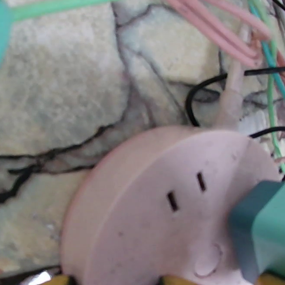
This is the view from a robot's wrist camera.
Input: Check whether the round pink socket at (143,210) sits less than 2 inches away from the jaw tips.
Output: Yes
